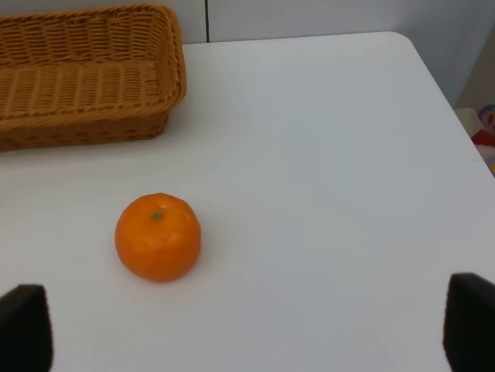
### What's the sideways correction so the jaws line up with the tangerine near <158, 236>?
left 6.1 cm

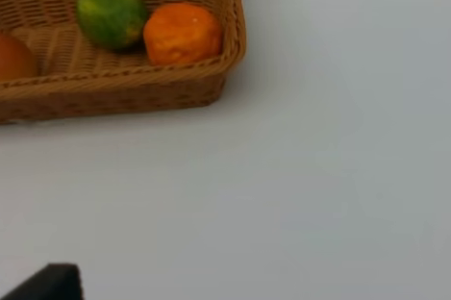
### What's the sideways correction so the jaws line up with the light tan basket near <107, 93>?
left 15.2 cm

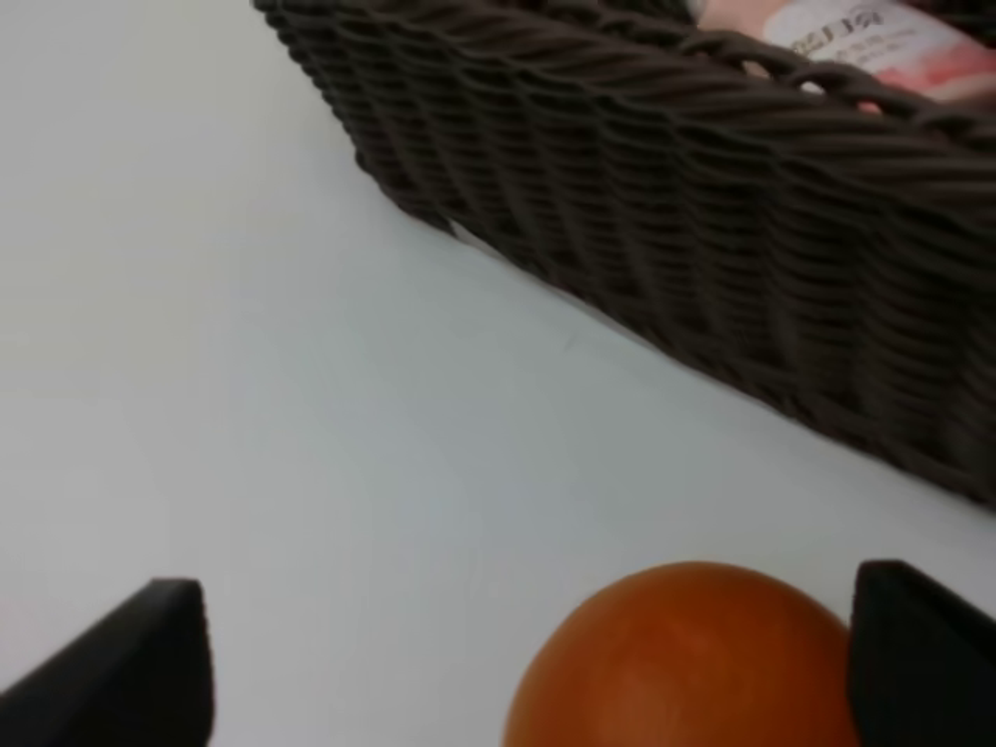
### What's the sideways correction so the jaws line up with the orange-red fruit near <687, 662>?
right 2.3 cm

